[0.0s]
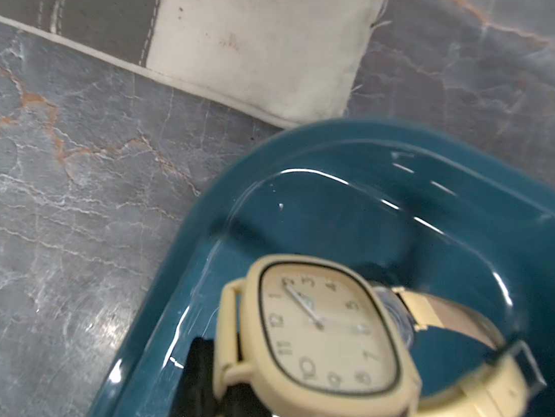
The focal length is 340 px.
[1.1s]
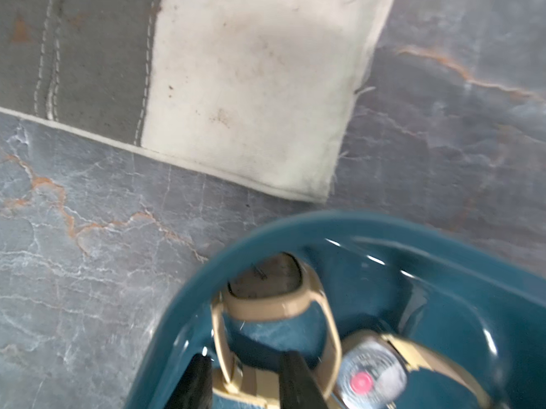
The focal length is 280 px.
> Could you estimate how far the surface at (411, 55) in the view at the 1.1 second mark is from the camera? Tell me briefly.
Maybe 13 centimeters.
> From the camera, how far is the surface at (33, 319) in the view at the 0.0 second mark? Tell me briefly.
Close to 14 centimeters.
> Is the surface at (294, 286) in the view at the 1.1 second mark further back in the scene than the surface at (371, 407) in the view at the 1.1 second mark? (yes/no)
No.
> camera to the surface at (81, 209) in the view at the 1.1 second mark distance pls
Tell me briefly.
About 12 centimeters.
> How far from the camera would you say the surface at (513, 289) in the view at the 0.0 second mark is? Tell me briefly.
About 17 centimeters.
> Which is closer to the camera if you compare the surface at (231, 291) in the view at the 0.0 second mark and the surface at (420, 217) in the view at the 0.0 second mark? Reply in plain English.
Looks like the surface at (231, 291) in the view at the 0.0 second mark.
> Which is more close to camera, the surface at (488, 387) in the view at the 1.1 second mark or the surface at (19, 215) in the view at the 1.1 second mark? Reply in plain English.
The surface at (19, 215) in the view at the 1.1 second mark, it seems.
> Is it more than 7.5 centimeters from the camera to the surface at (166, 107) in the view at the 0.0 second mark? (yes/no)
Yes.
